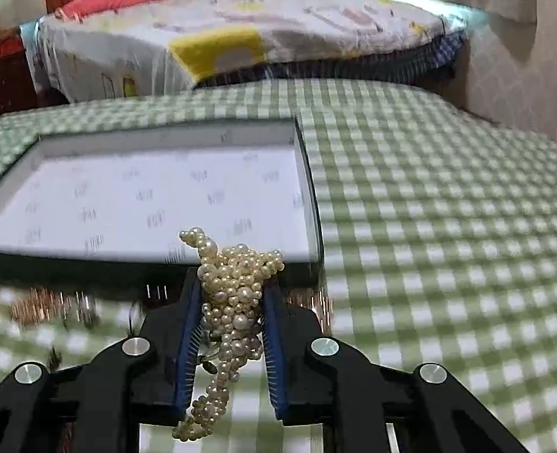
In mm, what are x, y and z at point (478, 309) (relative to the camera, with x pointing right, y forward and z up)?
(150, 228, -63)

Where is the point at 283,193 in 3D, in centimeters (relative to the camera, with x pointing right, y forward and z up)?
(0.5, 33.0, 3.0)

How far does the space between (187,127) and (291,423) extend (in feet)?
1.184

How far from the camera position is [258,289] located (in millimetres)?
122

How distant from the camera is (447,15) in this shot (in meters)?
1.327

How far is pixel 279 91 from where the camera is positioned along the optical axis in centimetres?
57.3

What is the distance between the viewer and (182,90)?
61.9cm

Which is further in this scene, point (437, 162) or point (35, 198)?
point (437, 162)

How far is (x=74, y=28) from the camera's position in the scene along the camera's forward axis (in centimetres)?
116.6

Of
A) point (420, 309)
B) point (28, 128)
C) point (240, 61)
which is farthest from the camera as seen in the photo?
point (240, 61)

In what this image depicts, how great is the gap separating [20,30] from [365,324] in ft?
8.087

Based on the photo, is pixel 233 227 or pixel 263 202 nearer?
pixel 233 227

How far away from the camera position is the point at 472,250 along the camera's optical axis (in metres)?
0.273

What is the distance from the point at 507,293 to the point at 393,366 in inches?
4.76

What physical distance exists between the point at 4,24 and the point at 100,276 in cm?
248.9

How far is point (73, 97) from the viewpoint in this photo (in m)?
1.329

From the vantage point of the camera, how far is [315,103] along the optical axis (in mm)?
537

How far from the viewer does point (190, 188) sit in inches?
13.32

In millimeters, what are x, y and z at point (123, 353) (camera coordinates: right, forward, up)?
(-35, 74, -31)

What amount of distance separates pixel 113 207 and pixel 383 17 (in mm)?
1224

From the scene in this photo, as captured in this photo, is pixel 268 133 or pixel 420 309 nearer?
pixel 420 309

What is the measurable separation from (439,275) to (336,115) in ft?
0.891

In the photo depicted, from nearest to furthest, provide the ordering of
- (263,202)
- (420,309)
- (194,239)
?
(194,239) → (420,309) → (263,202)
